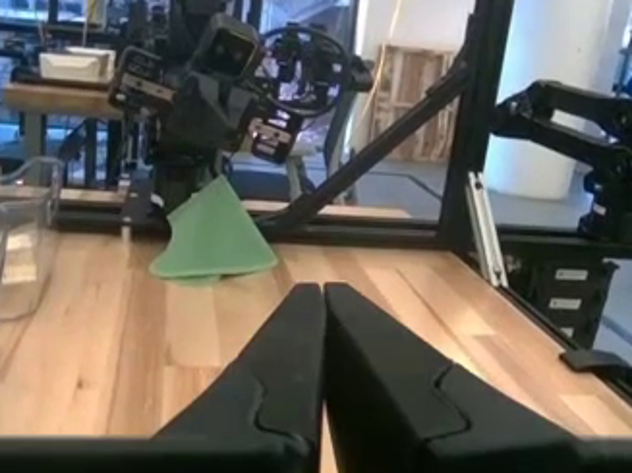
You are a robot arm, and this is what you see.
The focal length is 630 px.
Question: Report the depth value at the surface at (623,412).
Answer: 506 mm

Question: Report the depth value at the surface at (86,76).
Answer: 2074 mm

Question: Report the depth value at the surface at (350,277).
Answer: 707 mm

